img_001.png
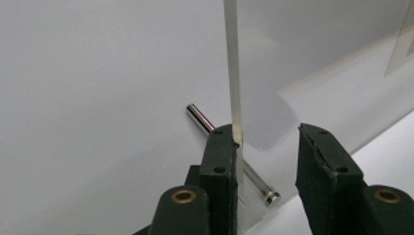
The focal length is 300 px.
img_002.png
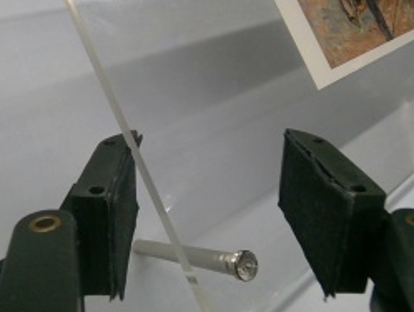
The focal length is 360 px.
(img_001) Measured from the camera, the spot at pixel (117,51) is 187 millimetres away.
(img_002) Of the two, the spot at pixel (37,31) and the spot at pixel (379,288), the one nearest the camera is the spot at pixel (379,288).
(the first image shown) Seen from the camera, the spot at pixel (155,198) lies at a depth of 136 millimetres.
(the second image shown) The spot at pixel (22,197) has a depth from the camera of 146 millimetres.
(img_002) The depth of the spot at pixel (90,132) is 176 millimetres.
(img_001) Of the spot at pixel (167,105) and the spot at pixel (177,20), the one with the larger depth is the spot at pixel (177,20).
